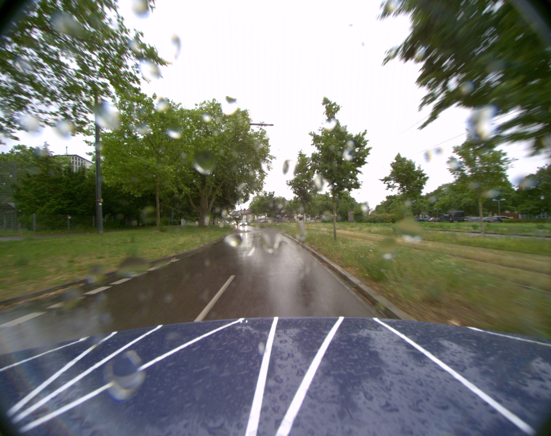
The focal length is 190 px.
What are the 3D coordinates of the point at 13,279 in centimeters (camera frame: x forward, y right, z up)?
(514, -699, -157)

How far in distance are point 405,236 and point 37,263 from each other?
66.0ft

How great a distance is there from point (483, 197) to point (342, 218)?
40.4m

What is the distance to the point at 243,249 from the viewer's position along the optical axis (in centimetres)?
1099

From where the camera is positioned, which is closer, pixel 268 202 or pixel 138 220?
pixel 138 220

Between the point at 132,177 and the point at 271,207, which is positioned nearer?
the point at 132,177

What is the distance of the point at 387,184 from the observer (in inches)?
707

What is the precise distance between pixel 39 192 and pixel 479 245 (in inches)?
1189

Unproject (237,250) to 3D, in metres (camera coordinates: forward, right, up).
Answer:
(11.18, -2.27, -1.73)

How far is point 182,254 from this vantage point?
31.7 feet

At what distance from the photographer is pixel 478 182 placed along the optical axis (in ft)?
38.1

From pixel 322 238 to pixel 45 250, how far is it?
12.4 metres

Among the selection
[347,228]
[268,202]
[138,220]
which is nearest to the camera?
[347,228]

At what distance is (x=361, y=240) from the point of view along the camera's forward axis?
1446cm

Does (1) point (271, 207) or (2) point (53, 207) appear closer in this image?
(2) point (53, 207)

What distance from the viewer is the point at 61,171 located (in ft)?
58.6

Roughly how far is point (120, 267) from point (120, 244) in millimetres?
4834

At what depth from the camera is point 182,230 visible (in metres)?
20.5

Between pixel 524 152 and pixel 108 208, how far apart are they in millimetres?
28300

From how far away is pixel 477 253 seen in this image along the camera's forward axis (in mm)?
8405

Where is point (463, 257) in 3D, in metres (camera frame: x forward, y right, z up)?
(7.44, 7.20, -1.43)

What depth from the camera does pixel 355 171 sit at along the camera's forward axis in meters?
8.18

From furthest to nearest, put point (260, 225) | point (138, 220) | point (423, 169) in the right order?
point (260, 225)
point (138, 220)
point (423, 169)
